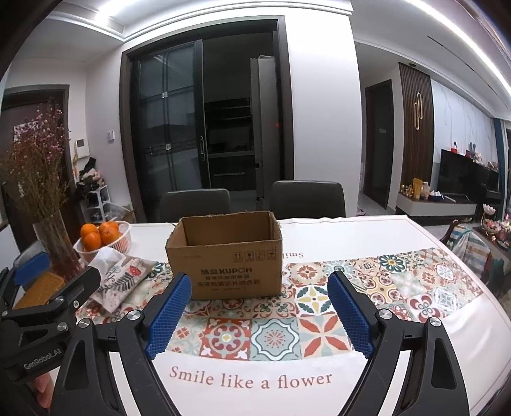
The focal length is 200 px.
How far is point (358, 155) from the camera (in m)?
1.418
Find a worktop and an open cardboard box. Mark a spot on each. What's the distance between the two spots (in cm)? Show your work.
Worktop: at (351, 237), depth ~ 63.1 cm
Open cardboard box: at (225, 256), depth ~ 35.8 cm
Offset across the image ~ 38.6 cm
Depth offset = 63.1 - 35.8 = 27.3 cm
Straight-line distance = sqrt(offset across the image**2 + depth offset**2) = sqrt(38.6**2 + 27.3**2) = 47.3 cm
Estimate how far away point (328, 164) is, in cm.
146.6
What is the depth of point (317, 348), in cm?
28.5
